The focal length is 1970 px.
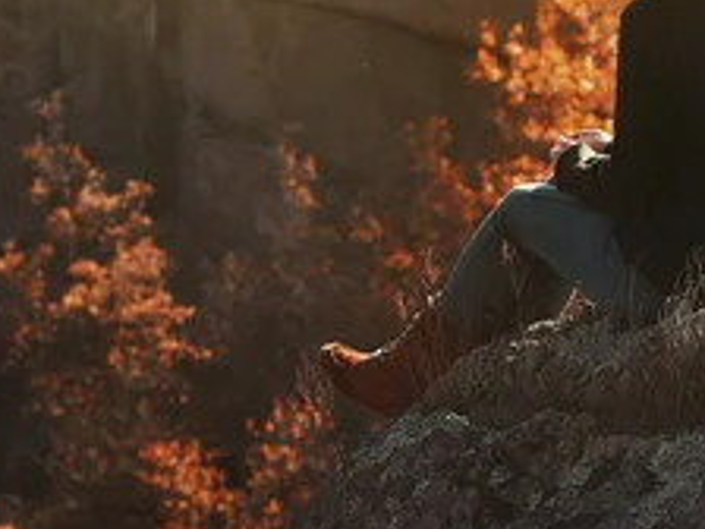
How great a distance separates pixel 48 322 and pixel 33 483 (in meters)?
2.69

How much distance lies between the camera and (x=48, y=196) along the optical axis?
3410 centimetres

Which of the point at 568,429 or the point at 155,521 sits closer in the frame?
the point at 568,429

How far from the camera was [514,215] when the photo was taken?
896cm

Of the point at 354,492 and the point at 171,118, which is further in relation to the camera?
the point at 171,118

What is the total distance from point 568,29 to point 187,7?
21.9 feet

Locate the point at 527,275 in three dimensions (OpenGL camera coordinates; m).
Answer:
(0.81, -0.05, -9.18)

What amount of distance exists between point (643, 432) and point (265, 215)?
87.1ft

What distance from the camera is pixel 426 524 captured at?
738 centimetres

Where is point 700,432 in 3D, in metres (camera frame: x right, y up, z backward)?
(1.23, -0.59, -7.06)

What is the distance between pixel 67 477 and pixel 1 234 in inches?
187

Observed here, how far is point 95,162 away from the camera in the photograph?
1363 inches

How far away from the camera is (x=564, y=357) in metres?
8.06

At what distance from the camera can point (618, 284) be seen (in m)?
8.50

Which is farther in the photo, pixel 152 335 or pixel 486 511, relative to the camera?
pixel 152 335

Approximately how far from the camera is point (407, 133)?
3413cm

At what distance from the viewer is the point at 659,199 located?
8.49m

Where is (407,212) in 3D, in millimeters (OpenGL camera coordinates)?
(924, 876, -33131)

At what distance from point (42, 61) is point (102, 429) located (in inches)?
272

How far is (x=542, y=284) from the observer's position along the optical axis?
30.4ft

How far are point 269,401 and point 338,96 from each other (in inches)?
220
